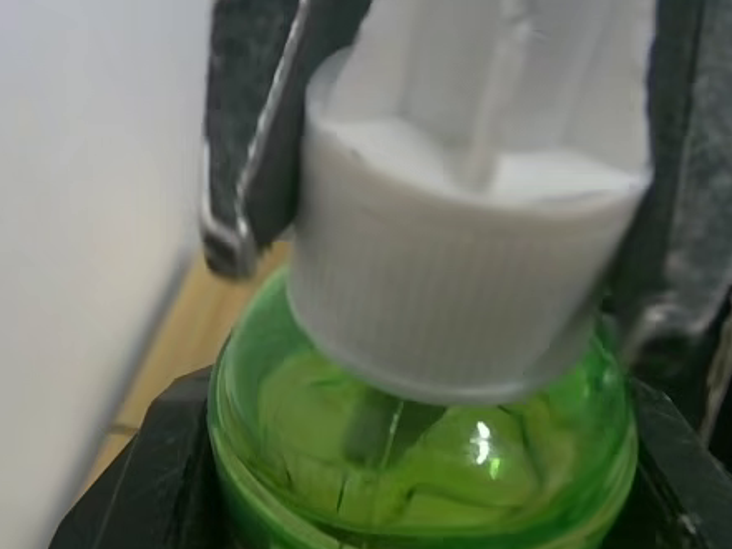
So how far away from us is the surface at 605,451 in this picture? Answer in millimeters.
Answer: 62 mm
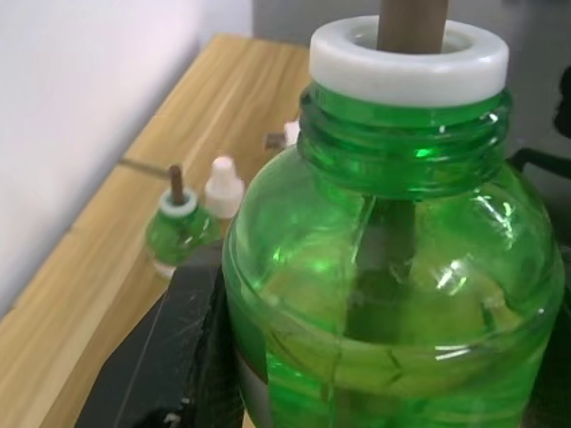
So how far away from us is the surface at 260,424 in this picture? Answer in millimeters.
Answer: 76 mm
